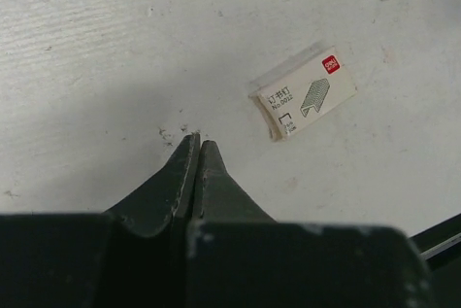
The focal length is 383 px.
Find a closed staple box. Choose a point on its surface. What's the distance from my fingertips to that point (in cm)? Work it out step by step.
Where the fingertips would meet: at (200, 147), depth ≈ 14.9 cm
Closed staple box: at (303, 95), depth ≈ 20.4 cm
Forward = object depth - fingertip depth = 20.4 - 14.9 = 5.5 cm
Right of the fingertips ≈ 5.3 cm
Down from the fingertips ≈ -2.1 cm
Distance = sqrt(forward^2 + right^2 + down^2) = sqrt(5.5^2 + 5.3^2 + (-2.1)^2) = 7.9 cm
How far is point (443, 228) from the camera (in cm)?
26.8
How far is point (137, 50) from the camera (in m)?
0.19
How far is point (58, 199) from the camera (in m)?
0.19
